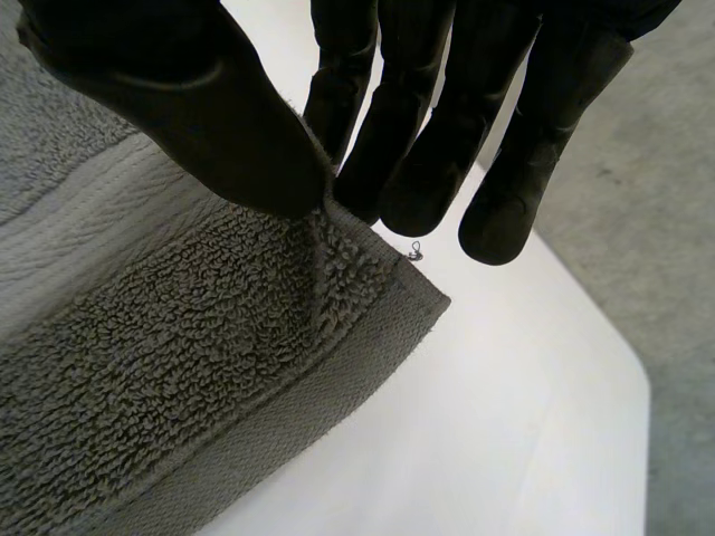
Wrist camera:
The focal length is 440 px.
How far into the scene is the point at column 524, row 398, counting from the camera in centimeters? 35
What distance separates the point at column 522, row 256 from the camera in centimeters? 50
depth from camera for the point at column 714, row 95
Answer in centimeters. 44
